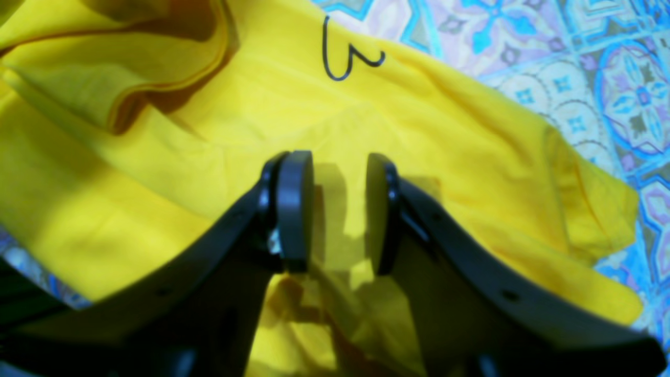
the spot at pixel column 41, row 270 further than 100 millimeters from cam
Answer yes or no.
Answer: yes
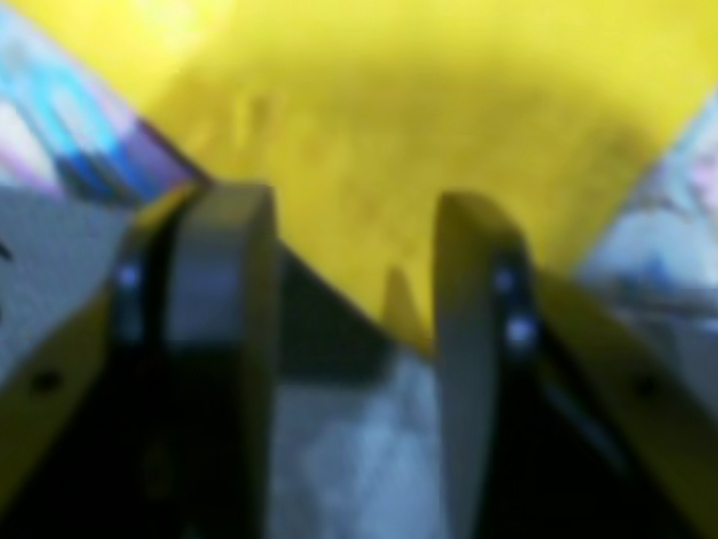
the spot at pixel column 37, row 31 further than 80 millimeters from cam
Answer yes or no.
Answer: yes
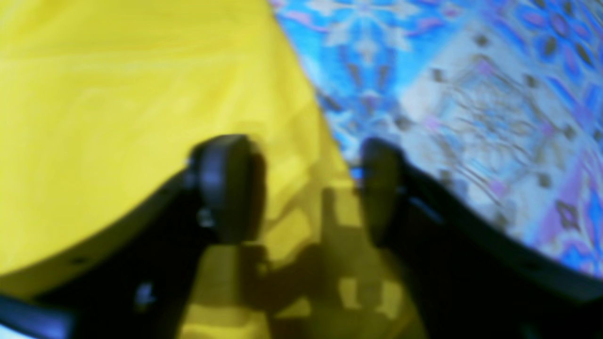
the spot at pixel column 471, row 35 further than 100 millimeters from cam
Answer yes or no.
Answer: yes
